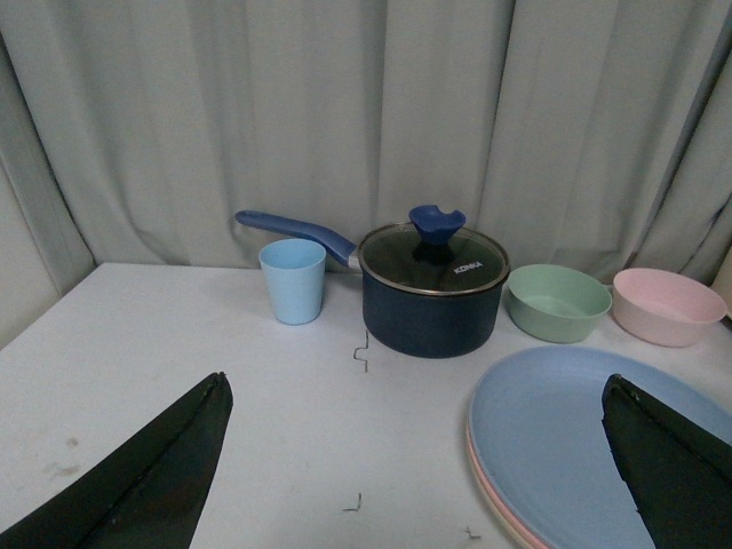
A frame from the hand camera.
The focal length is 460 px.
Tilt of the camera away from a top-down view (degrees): 60
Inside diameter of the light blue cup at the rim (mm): 67
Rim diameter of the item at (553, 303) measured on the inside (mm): 109
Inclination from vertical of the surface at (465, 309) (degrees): 6
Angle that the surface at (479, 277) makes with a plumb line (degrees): 75
